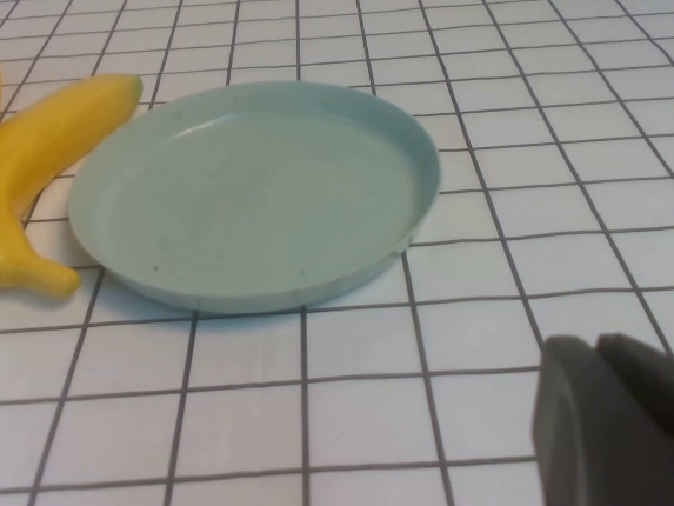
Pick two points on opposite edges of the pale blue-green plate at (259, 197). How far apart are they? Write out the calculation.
True size ~ 18.1 cm
Edge pixels: (69, 206), (438, 188)
Size in the image = sqrt((438 - 69)**2 + (206 - 188)**2) = 369 px
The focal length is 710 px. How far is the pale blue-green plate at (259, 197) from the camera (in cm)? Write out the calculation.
Distance = focal length * true size / size in the image = 710 * 18.1 / 369 = 34.8 cm
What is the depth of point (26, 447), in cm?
26.1
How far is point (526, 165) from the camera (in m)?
0.391
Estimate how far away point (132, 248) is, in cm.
34.0
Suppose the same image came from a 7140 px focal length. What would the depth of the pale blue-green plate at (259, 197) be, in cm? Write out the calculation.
Distance = focal length * true size / size in the image = 7140 * 18.1 / 369 = 350.2 cm
